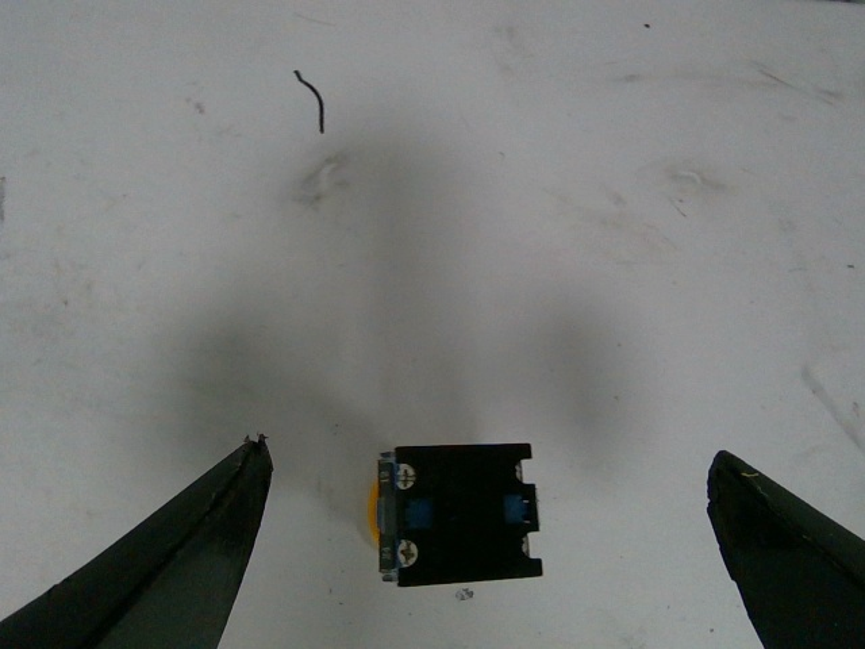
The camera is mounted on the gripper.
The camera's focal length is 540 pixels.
Q: by how far is the yellow button at 460,515 above or below the gripper axis in the wrist cam image
(Unit: mm) Digits only. Count up as positive.
A: -23
Q: How far is the yellow button at 460,515 laterally from where the fingertips are, in mm? Digits only. Use signs: + is right.
A: -3
Q: Estimate how far from the lens the yellow button at 460,515 is. (Unit: mm) Digits only.
A: 116
